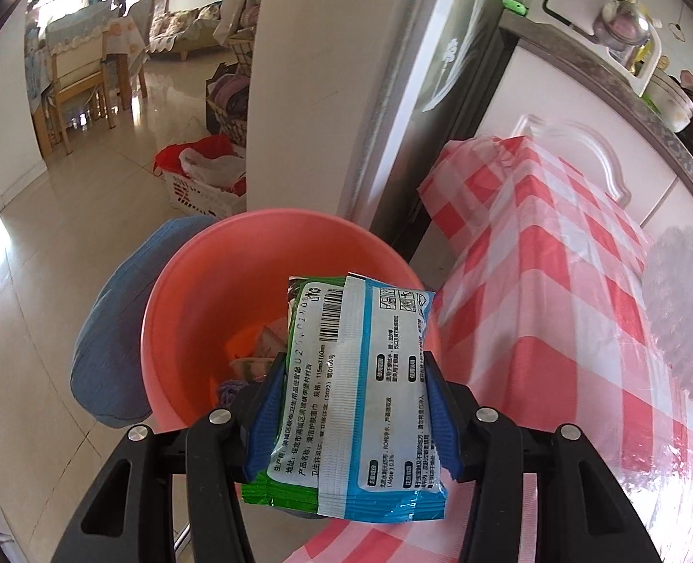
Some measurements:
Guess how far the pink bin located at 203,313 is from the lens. 0.256 meters
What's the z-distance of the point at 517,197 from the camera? 0.254 meters
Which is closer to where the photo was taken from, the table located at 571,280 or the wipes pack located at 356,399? the wipes pack
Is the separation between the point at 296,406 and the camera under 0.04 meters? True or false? false
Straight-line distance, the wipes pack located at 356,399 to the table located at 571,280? 0.179 meters
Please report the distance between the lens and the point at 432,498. 0.073 meters
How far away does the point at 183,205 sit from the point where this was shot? 0.876 meters
